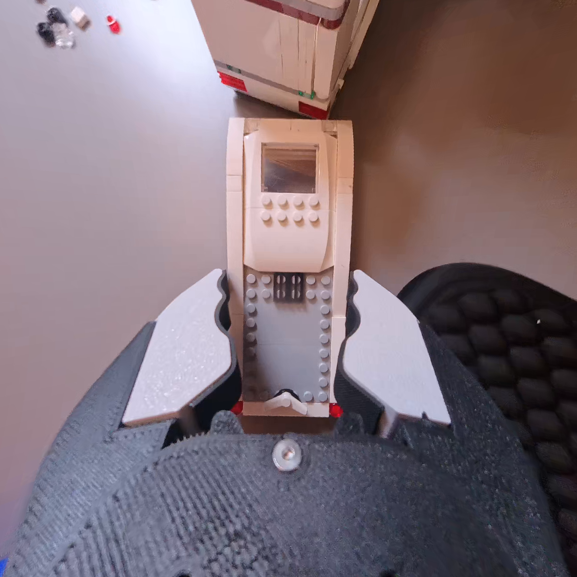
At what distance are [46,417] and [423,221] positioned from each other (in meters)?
0.260

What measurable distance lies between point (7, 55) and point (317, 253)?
0.242m

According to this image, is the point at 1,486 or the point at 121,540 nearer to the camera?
the point at 121,540

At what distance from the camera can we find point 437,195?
14.5 centimetres

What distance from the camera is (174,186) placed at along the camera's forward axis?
15.3cm

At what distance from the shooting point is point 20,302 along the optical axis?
155 mm

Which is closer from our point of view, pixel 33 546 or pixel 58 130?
pixel 33 546

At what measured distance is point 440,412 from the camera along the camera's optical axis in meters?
0.062

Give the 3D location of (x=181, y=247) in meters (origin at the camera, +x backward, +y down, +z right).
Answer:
(-0.152, -0.025, -0.067)

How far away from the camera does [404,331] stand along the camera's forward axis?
0.282ft

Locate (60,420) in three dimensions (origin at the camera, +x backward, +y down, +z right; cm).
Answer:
(-15.2, 8.1, -14.1)

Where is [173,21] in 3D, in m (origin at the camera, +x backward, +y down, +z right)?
(-0.155, -0.170, -0.073)

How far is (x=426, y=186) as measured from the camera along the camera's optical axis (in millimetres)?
145

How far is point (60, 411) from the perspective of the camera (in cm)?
15.2

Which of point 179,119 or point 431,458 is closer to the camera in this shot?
point 431,458

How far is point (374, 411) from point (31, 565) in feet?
0.231

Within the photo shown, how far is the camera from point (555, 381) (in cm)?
12.0

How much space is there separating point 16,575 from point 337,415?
0.121 metres

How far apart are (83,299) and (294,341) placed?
0.136 m

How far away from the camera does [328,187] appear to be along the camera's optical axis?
0.129 m

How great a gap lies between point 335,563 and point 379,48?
224 millimetres
